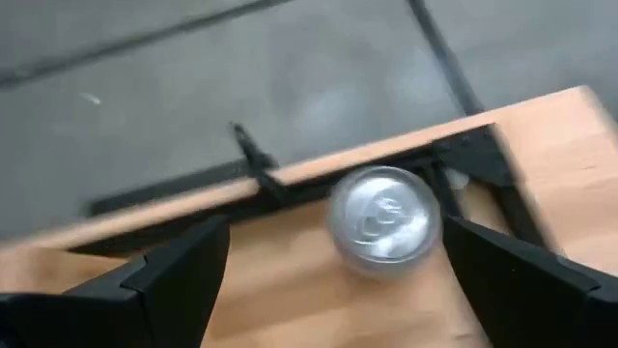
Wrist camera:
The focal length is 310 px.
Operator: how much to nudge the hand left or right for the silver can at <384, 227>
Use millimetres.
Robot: right 28
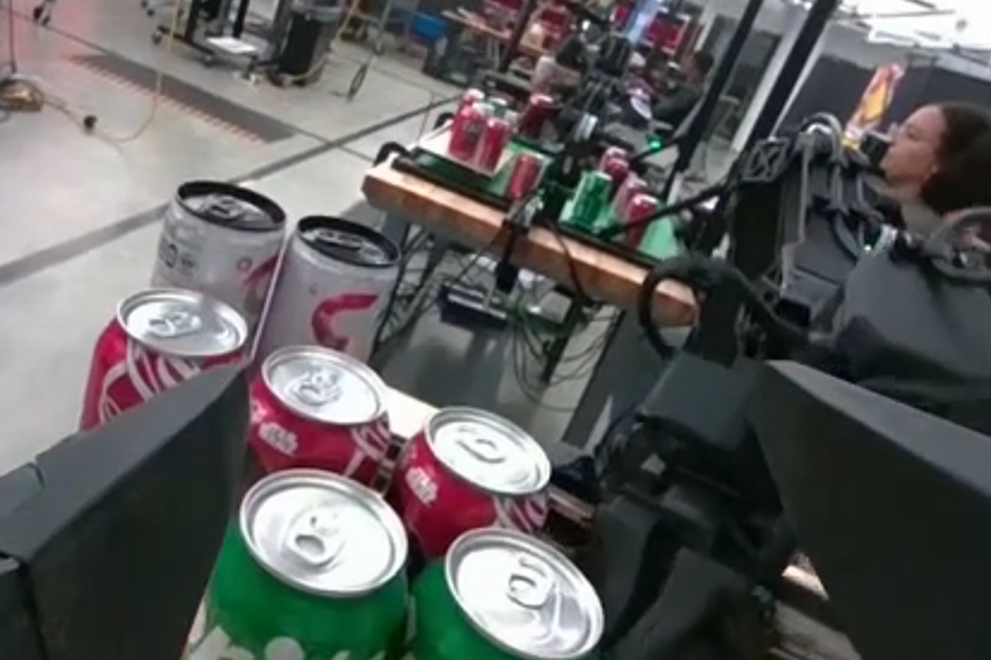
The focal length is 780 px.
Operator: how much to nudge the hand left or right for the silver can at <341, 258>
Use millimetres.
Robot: left 57
